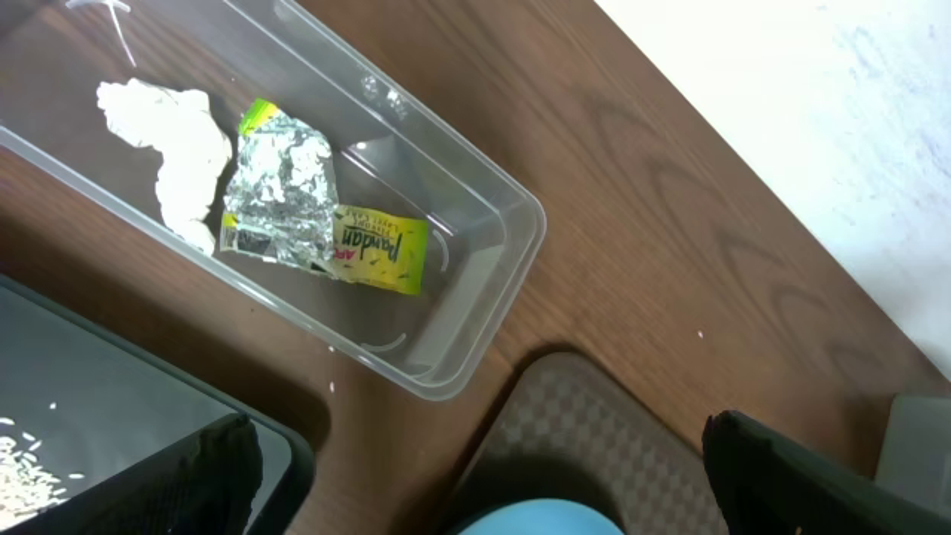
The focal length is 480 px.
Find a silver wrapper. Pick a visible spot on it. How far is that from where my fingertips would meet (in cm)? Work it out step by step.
Where the fingertips would meet: pixel (474, 439), depth ≈ 9.5 cm
Silver wrapper: pixel (283, 187), depth ≈ 29.7 cm
Ahead = object depth - fingertip depth = 29.7 - 9.5 = 20.2 cm
Right of the fingertips ≈ -12.0 cm
Down from the fingertips ≈ -8.4 cm
Total distance = √(ahead² + right² + down²) = √(20.2² + (-12.0)² + (-8.4)²) = 25.0 cm
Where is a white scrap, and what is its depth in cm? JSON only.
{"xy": [159, 119], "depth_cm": 27.2}
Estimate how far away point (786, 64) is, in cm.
42.9
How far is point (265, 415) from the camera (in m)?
0.293
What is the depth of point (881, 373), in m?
0.582
